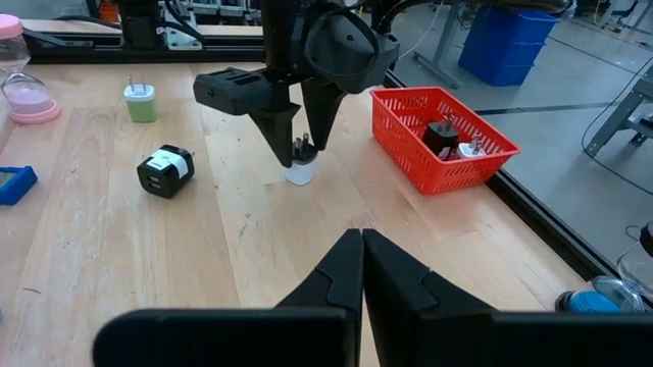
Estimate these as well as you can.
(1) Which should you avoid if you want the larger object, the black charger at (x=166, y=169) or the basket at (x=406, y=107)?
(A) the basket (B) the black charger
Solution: B
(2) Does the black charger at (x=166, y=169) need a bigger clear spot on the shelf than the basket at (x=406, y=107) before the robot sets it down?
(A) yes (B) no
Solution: B
